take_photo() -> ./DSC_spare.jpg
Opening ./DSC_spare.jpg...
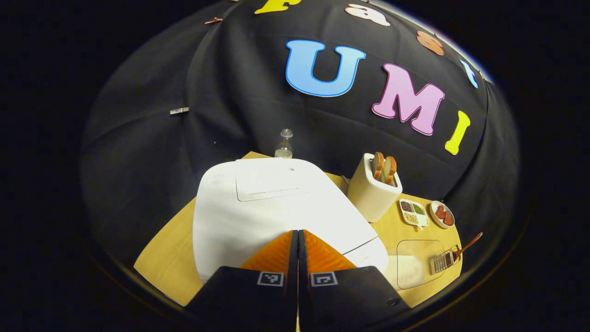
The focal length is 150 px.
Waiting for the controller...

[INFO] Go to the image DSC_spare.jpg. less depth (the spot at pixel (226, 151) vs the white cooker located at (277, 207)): white cooker located at (277, 207)
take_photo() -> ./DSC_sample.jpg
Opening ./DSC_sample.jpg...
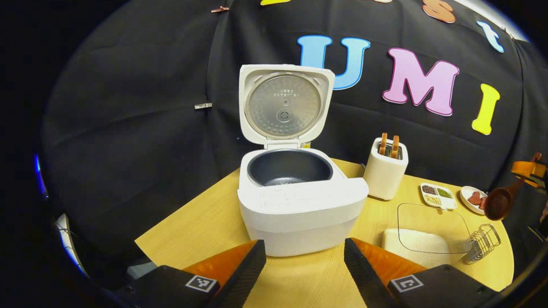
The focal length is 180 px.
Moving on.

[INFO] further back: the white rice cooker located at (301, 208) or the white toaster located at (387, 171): white toaster
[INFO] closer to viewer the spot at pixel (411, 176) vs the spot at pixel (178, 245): spot at pixel (178, 245)
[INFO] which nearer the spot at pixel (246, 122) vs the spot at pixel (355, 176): spot at pixel (246, 122)
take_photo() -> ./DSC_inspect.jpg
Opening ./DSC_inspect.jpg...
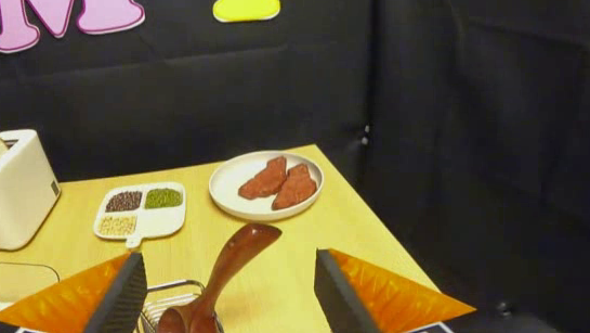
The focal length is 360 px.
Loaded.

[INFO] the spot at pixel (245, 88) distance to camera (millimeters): 815
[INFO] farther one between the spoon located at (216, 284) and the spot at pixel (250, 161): spot at pixel (250, 161)
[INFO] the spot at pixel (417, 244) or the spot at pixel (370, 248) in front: spot at pixel (370, 248)
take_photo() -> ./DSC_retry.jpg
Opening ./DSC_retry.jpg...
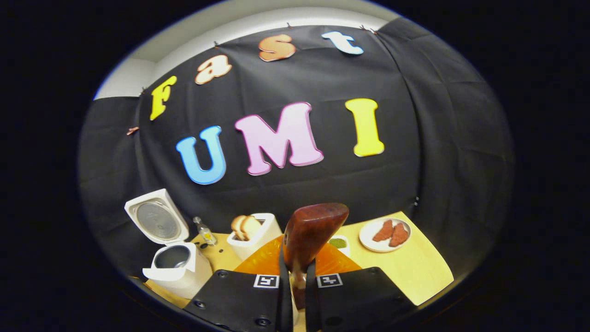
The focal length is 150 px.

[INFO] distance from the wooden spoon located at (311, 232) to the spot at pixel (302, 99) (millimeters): 681
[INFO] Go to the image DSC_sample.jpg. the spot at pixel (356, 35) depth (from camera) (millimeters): 549
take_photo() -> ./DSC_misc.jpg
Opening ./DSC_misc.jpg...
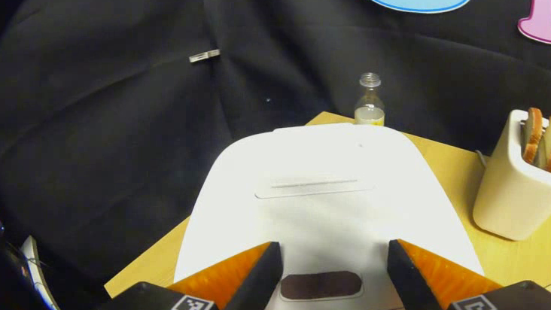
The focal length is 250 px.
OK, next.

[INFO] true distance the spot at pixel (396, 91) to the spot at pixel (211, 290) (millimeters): 561
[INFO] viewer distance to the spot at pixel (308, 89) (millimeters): 675
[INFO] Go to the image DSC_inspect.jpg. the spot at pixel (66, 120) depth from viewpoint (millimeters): 657
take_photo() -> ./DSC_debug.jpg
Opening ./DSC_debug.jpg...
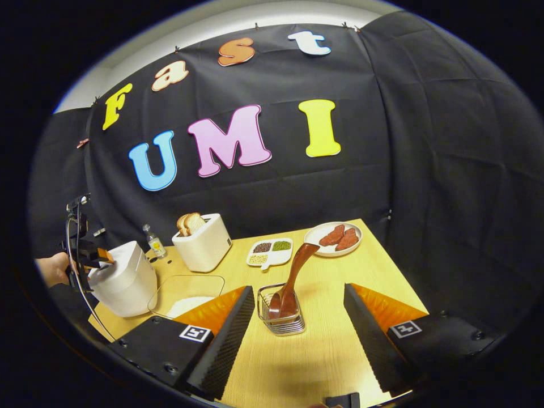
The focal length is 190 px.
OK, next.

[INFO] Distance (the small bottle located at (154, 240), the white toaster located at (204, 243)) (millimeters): 365
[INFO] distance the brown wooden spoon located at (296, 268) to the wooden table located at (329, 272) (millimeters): 215
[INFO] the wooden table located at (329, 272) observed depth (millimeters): 450
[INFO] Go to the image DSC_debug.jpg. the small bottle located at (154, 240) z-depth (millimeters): 731
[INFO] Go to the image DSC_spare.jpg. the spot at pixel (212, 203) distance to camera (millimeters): 174
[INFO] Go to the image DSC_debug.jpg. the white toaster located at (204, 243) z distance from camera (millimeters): 592
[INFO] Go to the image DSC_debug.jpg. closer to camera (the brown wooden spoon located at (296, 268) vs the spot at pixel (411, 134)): brown wooden spoon located at (296, 268)
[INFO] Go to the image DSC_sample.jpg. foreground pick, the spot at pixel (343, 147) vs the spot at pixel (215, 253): spot at pixel (215, 253)
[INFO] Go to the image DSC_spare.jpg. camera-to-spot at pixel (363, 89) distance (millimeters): 443
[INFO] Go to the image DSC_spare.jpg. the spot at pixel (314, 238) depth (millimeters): 134
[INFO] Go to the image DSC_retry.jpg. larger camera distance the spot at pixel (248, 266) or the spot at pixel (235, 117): spot at pixel (235, 117)
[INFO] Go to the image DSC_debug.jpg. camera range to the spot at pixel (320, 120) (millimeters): 736
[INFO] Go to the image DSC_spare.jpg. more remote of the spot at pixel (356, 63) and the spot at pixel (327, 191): spot at pixel (356, 63)
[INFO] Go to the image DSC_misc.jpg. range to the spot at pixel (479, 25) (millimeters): 274
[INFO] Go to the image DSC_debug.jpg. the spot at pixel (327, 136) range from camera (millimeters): 756
